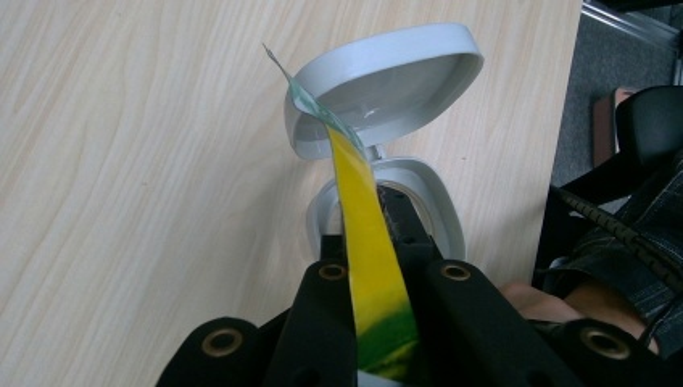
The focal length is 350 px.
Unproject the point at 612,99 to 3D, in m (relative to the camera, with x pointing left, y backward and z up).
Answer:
(-0.827, -1.058, 0.288)

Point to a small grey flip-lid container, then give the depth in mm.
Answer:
(387, 121), 178 mm

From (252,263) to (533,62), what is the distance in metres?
0.313

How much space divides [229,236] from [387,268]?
0.212 metres

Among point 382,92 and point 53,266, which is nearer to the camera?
point 382,92

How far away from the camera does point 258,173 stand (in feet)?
0.895

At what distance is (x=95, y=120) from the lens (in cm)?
26.1

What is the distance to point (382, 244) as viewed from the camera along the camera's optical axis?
0.076 meters

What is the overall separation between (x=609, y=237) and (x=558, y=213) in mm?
67

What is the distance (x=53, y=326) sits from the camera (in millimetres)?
236

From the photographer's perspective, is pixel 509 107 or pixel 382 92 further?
pixel 509 107

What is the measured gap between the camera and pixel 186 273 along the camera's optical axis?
0.254 meters

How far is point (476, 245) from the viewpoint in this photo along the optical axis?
292 mm

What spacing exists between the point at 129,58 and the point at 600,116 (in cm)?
128.8

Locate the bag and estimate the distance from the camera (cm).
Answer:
(366,234), 7.8 cm

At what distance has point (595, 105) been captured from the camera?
44.12 inches

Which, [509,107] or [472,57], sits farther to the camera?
[509,107]

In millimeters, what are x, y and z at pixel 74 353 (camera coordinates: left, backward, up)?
(181, -235, -109)

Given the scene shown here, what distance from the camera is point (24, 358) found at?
0.757ft
